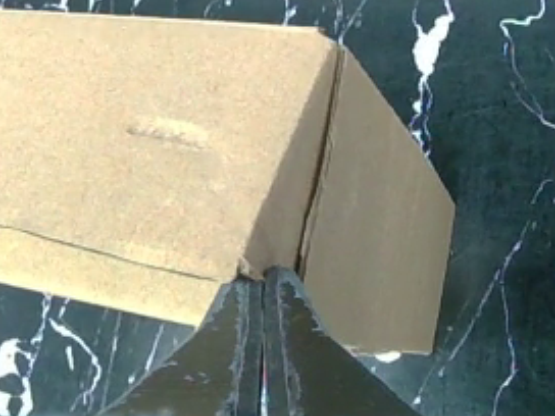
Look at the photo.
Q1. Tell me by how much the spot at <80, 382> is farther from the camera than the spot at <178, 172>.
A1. Around 9.0 inches

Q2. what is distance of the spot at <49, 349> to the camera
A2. Around 15.0 inches

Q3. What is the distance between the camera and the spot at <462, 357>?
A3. Around 12.5 inches

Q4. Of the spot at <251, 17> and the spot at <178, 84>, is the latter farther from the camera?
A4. Nope

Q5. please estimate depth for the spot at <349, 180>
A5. Around 7.0 inches

